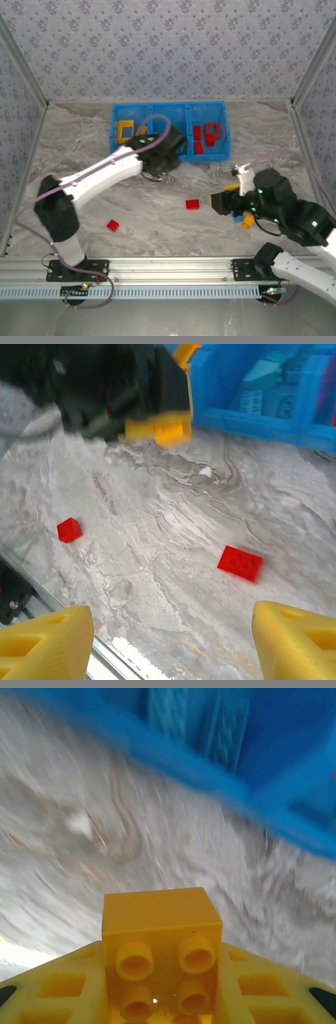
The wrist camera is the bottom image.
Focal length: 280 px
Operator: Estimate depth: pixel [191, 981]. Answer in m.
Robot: 0.065 meters
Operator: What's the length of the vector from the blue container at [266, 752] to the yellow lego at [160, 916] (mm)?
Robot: 192 millimeters
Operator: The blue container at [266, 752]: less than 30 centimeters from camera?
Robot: yes
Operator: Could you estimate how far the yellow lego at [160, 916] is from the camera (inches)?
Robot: 2.9 inches
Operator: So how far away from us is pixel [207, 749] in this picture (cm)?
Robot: 23.7 centimeters
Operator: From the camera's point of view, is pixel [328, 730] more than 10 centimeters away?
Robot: yes
